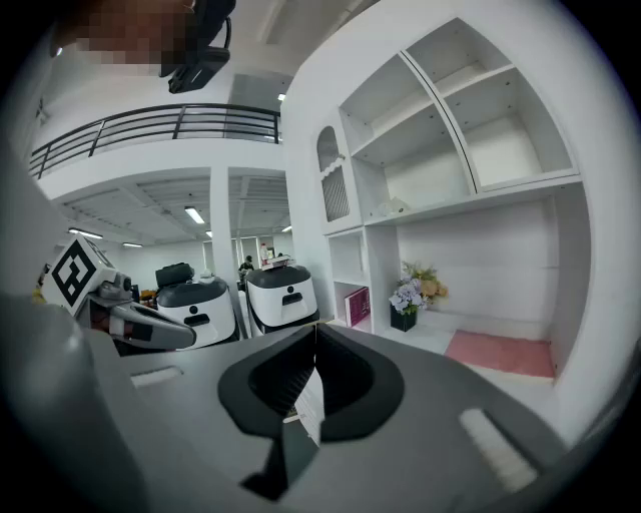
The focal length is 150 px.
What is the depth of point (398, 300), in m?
0.54
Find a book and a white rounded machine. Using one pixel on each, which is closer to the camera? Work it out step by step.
Book: at (357, 304), depth ≈ 76.4 cm
White rounded machine: at (281, 298), depth ≈ 107.3 cm
Compare the depths: 76.4 < 107.3
Closer to the camera: book
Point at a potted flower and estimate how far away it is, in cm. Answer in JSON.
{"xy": [419, 289], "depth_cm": 52.8}
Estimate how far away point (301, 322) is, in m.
1.12
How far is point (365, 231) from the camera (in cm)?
61.4
